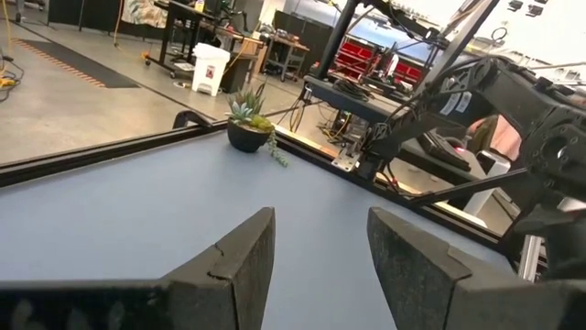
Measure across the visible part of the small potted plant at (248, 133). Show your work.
Physical size: about 10.0 cm
Edges: (230, 141), (272, 125)
Size in pixels = sqrt((272 - 230)^2 + (141 - 125)^2) = 45 px
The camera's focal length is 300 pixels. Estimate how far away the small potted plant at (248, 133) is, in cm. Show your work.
Depth = focal length * physical size / size in pixels = 300 * 10.0 / 45 = 66.7 cm
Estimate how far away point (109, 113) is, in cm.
264.2
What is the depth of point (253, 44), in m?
4.874
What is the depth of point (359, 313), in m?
0.356
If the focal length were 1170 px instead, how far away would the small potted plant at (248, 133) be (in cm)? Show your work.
Depth = focal length * physical size / size in pixels = 1170 * 10.0 / 45 = 260.0 cm
